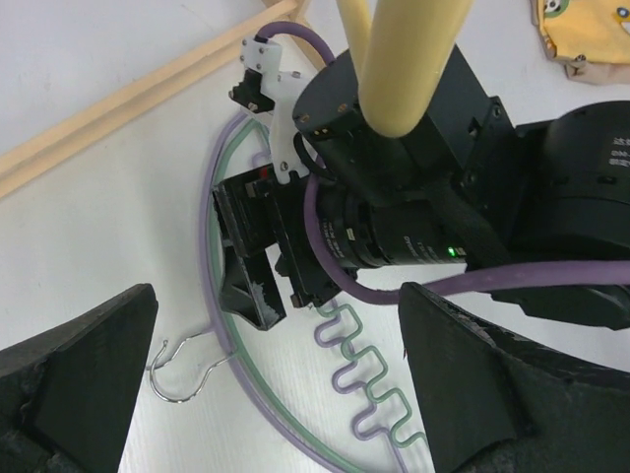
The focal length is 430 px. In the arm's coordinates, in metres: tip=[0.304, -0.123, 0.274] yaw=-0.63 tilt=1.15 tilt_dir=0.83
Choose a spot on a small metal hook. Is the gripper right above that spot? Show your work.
Small metal hook: pixel (159, 396)
Going straight down, the gripper lands at: (210, 327)
Error right in the picture ~ -0.043 m
Error up in the picture ~ -0.060 m
Picture right, in the arm's axes = (cos(yaw), sin(yaw)) = (cos(-0.63), sin(-0.63)) = (0.808, -0.589)
Picture up, in the arm's axes = (-sin(yaw), cos(yaw)) = (0.589, 0.808)
Move = error right * picture right + error up * picture up = -0.043 * (0.808, -0.589) + (-0.060) * (0.589, 0.808) = (-0.070, -0.023) m
New position = tip + move = (0.304, -0.123) + (-0.070, -0.023) = (0.234, -0.146) m
Distance to move = sqrt((-0.070)**2 + (-0.023)**2) = 0.074 m
Lined up (within 0.02 m)? 0.074 >= 0.02, so no
